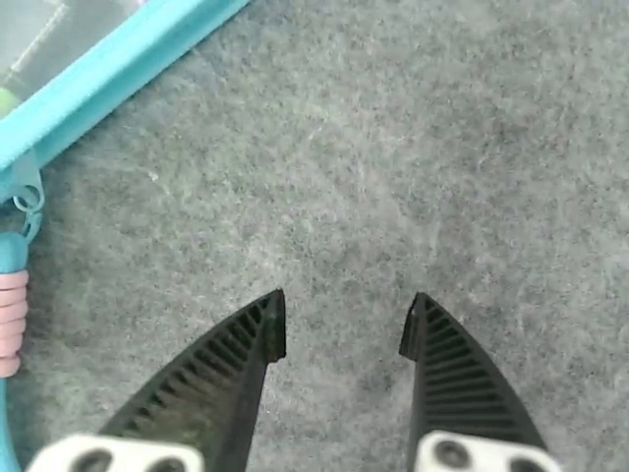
the spot at pixel 461,61 camera distance: 182 millimetres
distance from camera to the spot at pixel 184,180: 162 millimetres
depth diff the spot at pixel 119,398 - the spot at pixel 429,406: 64 millimetres
